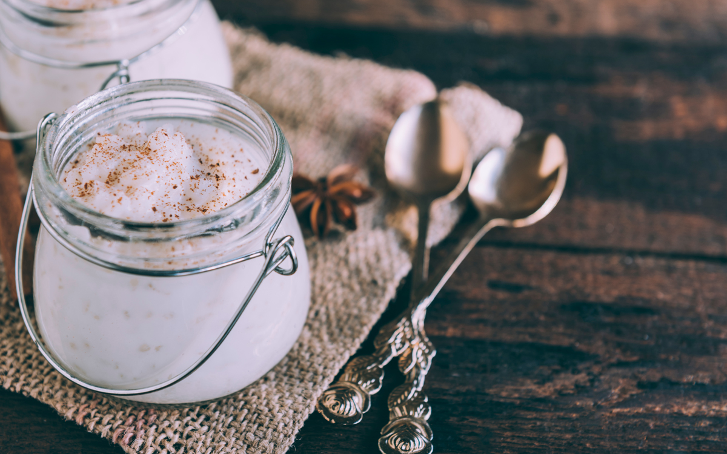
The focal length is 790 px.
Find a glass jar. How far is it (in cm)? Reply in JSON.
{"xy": [169, 265], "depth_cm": 19.3}
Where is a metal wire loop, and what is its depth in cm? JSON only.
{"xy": [268, 266], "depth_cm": 20.3}
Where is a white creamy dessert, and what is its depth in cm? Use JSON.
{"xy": [165, 305], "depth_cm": 19.9}
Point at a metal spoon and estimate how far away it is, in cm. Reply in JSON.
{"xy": [421, 184], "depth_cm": 29.2}
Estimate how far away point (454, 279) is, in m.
0.27
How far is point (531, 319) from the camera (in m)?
0.26
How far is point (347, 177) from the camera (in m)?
0.29
